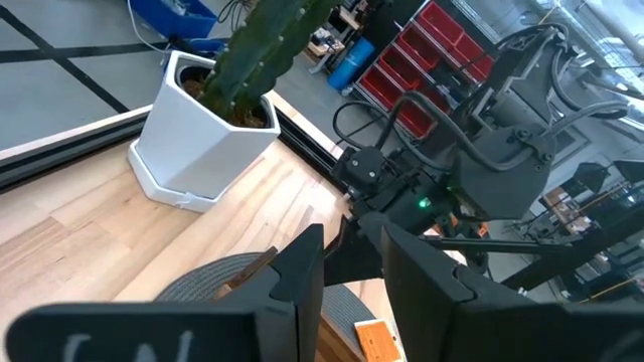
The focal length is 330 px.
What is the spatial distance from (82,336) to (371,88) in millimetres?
4553

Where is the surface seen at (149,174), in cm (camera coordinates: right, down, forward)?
(-19.7, -1.1, 36.5)

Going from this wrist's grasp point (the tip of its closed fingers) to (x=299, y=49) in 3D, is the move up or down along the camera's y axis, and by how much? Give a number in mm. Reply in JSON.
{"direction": "up", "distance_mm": 154}

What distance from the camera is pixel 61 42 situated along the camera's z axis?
5.498ft

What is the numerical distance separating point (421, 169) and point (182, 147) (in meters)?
0.242

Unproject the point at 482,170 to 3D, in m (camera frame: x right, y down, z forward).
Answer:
(0.115, -0.010, 0.236)

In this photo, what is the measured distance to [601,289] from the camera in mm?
4209

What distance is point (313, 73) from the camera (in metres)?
4.207

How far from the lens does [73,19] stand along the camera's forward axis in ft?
6.122

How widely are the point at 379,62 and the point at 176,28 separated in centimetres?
262.0

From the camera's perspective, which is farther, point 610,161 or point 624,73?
point 610,161

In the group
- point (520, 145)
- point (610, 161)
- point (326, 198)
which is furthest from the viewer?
point (610, 161)

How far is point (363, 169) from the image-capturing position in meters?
0.301

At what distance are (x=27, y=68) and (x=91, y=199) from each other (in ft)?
5.345

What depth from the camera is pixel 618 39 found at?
3799mm

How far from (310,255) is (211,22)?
2940mm

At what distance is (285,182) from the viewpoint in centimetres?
57.9

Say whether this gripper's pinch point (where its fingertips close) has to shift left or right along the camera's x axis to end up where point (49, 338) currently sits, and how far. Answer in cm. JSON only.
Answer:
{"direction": "left", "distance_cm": 3.9}

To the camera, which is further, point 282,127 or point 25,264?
point 282,127

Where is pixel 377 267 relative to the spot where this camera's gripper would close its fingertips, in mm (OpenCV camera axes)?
(37, 55, 177)

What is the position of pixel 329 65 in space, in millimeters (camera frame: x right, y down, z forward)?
(67, -1637, 4506)

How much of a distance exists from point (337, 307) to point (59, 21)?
7.390 feet

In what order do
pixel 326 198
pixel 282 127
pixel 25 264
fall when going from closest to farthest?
pixel 25 264 < pixel 326 198 < pixel 282 127

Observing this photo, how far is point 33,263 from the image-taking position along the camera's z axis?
0.858ft

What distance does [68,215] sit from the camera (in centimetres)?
30.3

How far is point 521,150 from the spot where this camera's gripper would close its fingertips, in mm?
189

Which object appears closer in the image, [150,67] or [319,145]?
[319,145]
